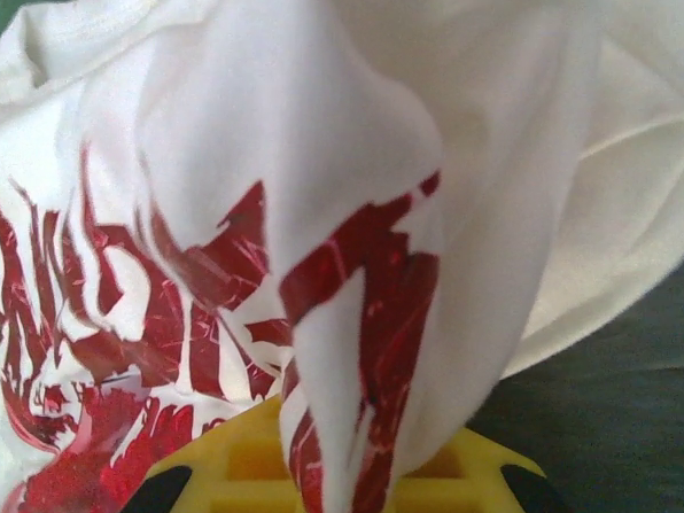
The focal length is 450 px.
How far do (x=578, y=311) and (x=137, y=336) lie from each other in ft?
0.31

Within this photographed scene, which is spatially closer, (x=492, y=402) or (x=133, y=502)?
(x=133, y=502)

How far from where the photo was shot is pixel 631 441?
79 millimetres

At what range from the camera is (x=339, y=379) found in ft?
0.20

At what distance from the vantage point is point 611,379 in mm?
80

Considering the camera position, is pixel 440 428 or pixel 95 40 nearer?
pixel 440 428

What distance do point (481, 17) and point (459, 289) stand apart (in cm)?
4.9

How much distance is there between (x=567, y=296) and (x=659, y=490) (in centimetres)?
3.6

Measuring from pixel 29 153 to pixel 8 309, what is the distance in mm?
58

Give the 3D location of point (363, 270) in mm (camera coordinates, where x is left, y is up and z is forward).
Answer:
(-3, -2, 59)

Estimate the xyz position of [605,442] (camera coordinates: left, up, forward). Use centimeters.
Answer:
(-4.8, -3.4, 8.2)

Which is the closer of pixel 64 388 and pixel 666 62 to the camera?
pixel 666 62

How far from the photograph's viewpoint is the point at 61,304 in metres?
0.13

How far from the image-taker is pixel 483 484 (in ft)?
0.19

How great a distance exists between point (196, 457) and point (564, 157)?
7.7 centimetres

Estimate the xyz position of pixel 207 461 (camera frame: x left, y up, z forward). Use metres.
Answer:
(0.019, -0.030, 0.065)

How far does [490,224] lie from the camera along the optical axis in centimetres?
7.8

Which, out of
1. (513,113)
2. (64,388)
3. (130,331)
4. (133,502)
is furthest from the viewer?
(64,388)

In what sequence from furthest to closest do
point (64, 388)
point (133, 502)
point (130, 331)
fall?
point (64, 388), point (130, 331), point (133, 502)

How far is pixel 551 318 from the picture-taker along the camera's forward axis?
84 millimetres

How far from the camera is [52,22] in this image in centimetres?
17.4

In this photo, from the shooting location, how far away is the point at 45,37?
6.92 inches
